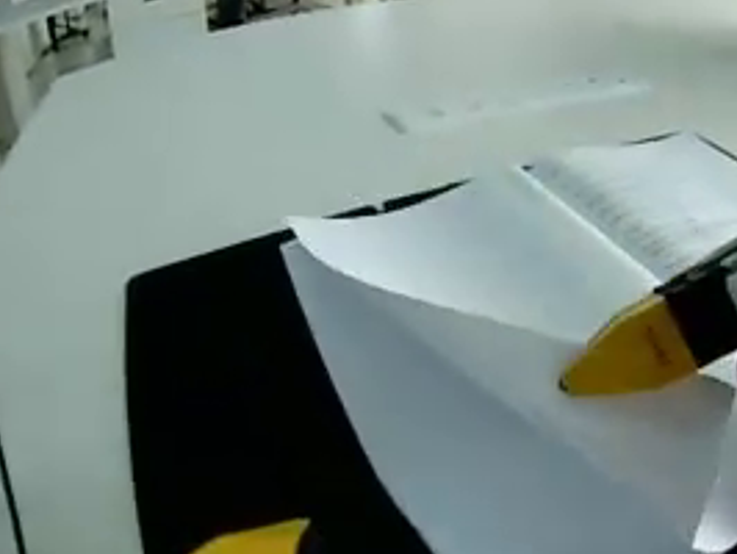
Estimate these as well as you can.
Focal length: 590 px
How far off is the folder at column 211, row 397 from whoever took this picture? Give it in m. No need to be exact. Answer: around 0.29 m
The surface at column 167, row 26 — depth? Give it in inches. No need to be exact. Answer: around 81 in
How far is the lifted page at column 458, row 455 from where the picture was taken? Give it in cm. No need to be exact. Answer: around 24 cm
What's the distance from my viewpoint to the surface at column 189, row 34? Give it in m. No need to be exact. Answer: around 2.11 m
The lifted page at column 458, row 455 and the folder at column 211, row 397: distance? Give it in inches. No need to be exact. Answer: around 5 in
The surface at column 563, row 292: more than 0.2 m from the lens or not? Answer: yes
